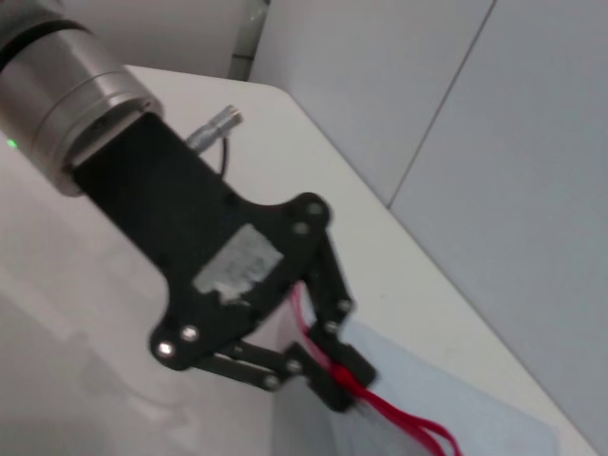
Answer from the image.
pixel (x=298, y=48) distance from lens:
74.8 cm
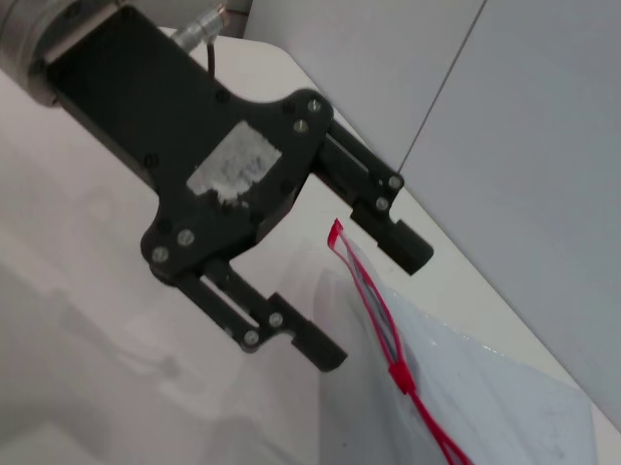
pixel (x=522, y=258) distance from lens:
48.6 cm
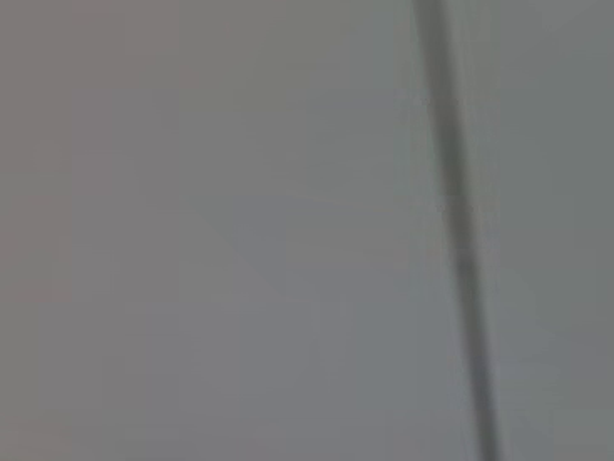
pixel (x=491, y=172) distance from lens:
31.0 cm
